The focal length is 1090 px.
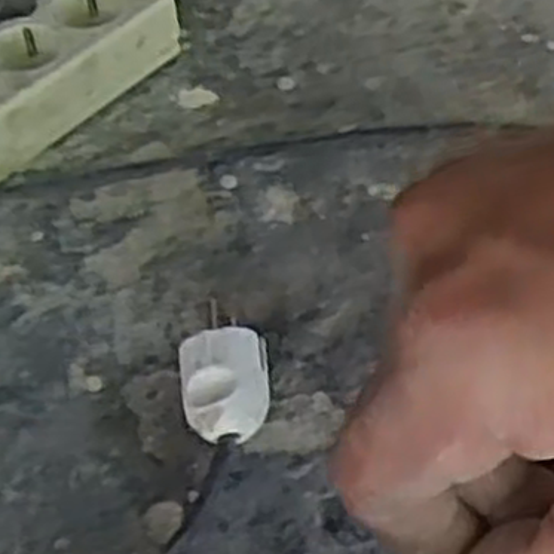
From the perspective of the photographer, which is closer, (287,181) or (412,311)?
(412,311)

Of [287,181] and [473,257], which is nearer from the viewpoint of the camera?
[473,257]

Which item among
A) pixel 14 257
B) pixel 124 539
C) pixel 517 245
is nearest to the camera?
pixel 517 245

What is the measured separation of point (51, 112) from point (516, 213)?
1.349ft

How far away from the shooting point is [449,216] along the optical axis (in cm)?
18.7

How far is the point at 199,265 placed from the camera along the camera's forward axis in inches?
20.49

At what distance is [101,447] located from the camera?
0.468 metres

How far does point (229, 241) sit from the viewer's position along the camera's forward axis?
529 millimetres

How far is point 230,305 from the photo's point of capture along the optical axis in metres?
0.500

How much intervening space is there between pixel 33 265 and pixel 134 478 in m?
0.123

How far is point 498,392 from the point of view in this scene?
17.1cm

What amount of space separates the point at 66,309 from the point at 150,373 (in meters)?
0.054

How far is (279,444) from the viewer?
46.6cm

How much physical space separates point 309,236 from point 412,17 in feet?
0.595

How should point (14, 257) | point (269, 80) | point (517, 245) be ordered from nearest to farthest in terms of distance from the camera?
point (517, 245), point (14, 257), point (269, 80)

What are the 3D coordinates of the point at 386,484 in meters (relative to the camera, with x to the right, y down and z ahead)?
(0.019, 0.036, 0.192)

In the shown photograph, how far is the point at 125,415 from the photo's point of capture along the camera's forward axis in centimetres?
47.7

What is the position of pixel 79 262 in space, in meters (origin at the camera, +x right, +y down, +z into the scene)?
(-0.092, -0.007, 0.524)

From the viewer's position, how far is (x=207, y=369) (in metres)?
0.451

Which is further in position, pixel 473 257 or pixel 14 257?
pixel 14 257

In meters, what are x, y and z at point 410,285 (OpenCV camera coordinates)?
(0.023, 0.002, 0.183)

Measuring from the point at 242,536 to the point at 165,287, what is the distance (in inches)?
5.07

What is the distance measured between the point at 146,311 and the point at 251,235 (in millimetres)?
63
